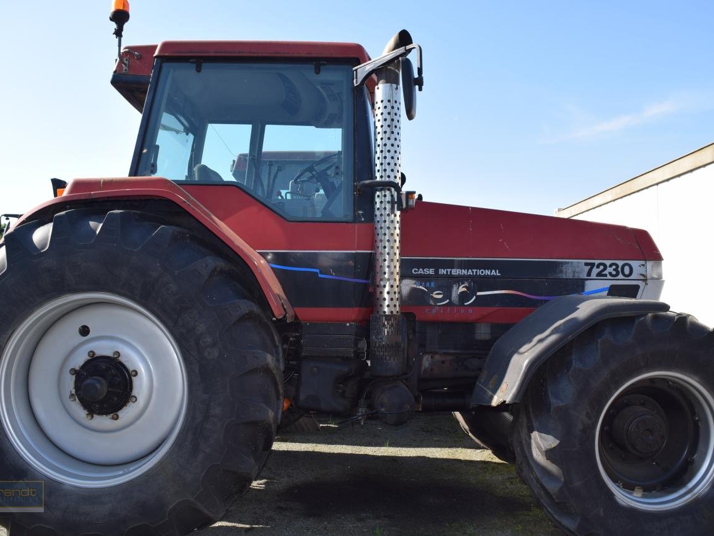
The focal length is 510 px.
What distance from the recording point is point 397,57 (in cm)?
259

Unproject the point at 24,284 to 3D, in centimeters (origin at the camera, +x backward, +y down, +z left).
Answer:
(-222, 7, 146)

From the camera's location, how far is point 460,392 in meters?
3.17

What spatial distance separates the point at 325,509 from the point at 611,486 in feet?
5.05

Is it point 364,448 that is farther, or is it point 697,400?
point 364,448

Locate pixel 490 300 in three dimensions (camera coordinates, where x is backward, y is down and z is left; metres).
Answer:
(-3.08, 0.20, -0.82)

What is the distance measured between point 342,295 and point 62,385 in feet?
4.69

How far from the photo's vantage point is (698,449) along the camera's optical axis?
257 cm

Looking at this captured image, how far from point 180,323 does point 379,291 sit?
1027 millimetres

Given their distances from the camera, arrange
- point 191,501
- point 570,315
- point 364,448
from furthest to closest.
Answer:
point 364,448 > point 570,315 > point 191,501

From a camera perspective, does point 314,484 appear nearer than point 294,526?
No

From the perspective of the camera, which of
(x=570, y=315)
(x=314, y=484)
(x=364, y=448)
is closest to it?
(x=570, y=315)

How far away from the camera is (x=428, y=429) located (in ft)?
16.3

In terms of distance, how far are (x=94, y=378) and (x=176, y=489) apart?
0.62 metres

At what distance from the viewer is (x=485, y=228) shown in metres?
3.09

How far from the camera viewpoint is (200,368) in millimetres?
2187

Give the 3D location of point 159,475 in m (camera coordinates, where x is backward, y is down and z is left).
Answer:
(-2.15, 0.88, 0.84)

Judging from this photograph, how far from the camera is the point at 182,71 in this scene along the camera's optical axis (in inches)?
113

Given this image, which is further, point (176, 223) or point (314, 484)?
point (314, 484)

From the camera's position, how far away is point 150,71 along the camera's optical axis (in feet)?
10.0

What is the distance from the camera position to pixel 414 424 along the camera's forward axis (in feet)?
16.9

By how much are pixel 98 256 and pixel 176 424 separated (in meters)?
0.82

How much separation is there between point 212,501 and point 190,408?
1.31 feet
